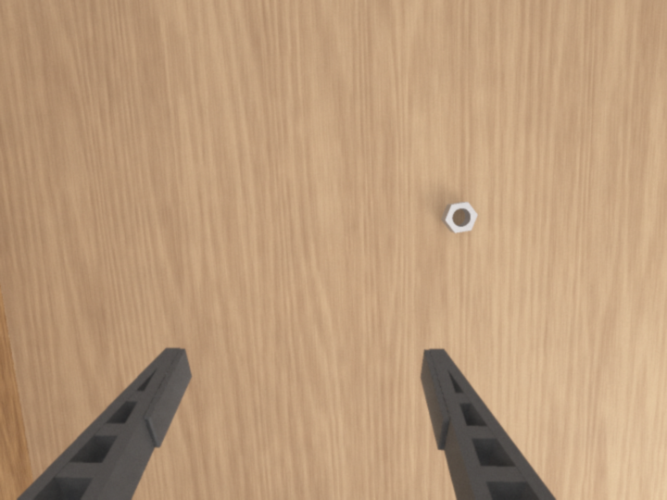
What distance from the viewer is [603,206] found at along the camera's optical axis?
36.3 centimetres

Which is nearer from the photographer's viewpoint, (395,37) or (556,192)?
(395,37)

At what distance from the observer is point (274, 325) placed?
0.370m

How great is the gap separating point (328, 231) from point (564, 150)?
230 mm

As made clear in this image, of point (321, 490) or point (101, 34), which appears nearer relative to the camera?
point (101, 34)

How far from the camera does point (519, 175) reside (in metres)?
0.357

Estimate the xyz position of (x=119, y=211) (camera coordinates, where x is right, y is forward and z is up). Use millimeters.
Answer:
(-194, 351, 35)

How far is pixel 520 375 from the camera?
15.11 inches

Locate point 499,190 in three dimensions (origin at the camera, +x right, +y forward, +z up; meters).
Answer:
(0.154, 0.358, 0.055)

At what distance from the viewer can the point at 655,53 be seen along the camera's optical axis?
13.58 inches

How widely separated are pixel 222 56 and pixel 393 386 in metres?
0.344

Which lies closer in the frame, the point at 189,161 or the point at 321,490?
the point at 189,161

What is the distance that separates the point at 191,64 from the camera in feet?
1.101

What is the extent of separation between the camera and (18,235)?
352 millimetres

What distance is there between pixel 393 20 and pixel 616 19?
198 millimetres

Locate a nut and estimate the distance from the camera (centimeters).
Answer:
(467, 221), 35.2 centimeters

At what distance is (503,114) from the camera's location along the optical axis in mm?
349

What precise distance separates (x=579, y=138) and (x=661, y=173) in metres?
0.087
